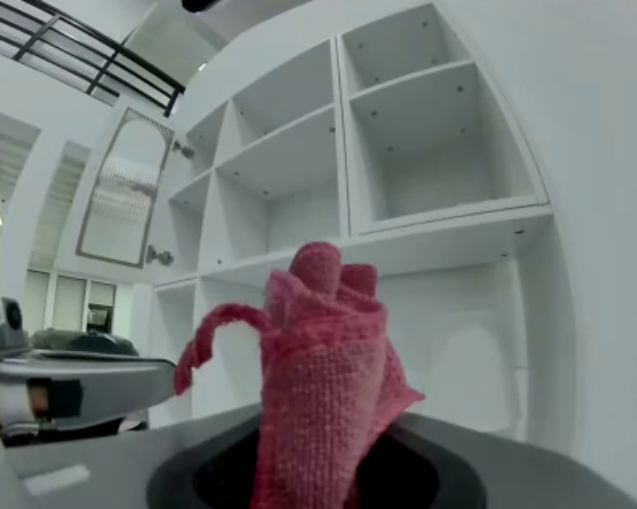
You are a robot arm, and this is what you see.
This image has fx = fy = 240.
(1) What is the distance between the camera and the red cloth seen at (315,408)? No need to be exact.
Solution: Approx. 0.05m
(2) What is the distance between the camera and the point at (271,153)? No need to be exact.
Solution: Approx. 0.61m
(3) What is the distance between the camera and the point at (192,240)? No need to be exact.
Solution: Approx. 0.85m
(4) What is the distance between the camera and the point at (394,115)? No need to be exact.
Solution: Approx. 0.49m
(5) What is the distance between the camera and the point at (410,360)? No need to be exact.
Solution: Approx. 0.49m
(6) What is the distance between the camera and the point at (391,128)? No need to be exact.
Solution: Approx. 0.52m
